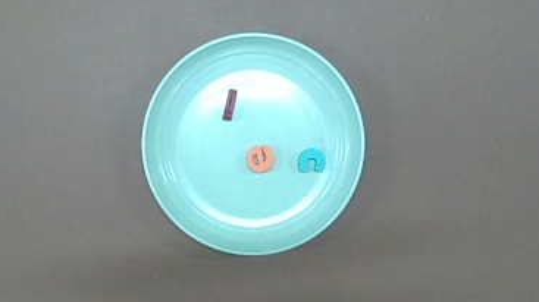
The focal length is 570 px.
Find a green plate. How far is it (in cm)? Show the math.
Location: (251, 216)
Edge pixels: (141, 145), (364, 145)
Size in the image = 364 − 141 = 223 px
Physical size ≈ 19.7 cm
Distance = focal length × physical size / size in the image = 570 × 19.7 / 223 = 50.4 cm
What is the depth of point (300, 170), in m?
0.524
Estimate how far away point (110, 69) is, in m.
0.524
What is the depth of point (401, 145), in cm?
52.7
